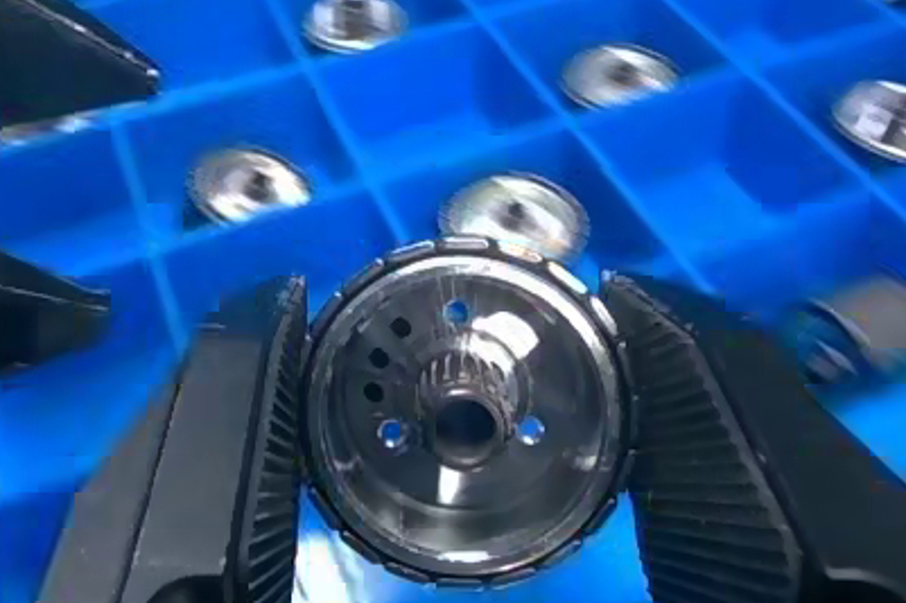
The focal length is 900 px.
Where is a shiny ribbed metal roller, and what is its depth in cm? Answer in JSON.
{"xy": [466, 396], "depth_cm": 8.8}
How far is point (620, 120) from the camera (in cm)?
23.9
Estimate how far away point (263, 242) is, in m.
0.215
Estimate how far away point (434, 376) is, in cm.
8.9
